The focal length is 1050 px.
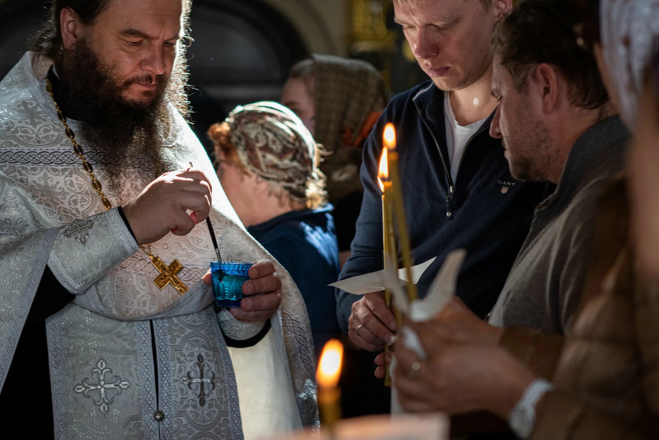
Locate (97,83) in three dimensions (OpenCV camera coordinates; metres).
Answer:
(-0.59, -0.35, 2.68)

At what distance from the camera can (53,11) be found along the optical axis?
288 centimetres

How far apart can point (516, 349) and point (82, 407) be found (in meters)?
1.23

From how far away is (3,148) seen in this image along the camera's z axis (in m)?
2.57

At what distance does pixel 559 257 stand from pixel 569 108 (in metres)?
0.31

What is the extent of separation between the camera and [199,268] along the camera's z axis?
8.74 feet

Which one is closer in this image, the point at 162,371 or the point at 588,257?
the point at 588,257

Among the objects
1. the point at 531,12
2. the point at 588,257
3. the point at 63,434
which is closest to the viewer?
the point at 588,257

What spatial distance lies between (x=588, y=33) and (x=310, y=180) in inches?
76.8

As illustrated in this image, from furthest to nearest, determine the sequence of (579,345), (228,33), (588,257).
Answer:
(228,33)
(588,257)
(579,345)

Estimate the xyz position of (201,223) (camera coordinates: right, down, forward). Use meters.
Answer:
(-0.33, 0.01, 2.73)

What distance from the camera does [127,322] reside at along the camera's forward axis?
8.25 feet

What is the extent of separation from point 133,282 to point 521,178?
1.06 meters

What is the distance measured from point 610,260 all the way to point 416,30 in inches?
54.0

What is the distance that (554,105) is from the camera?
1.89 metres

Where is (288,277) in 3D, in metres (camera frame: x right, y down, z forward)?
(-0.11, 0.15, 2.78)

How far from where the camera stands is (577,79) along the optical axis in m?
1.87

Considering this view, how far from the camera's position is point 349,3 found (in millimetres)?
8545

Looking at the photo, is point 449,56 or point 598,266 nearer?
point 598,266

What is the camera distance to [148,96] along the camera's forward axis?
2.72m

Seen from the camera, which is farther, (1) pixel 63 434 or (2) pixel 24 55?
(2) pixel 24 55

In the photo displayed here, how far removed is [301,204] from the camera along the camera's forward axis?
3.45 m

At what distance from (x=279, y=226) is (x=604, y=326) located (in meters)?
2.10
